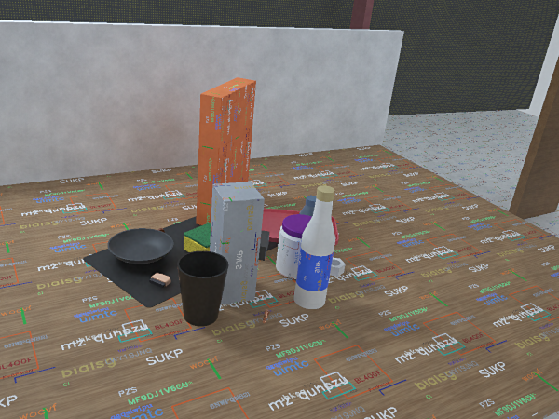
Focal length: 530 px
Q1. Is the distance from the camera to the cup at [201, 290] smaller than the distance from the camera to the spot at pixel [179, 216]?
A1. yes

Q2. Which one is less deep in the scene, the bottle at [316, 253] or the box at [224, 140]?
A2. bottle

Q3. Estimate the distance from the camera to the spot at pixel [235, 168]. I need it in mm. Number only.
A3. 1263

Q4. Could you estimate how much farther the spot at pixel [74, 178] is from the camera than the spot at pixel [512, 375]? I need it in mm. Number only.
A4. 520

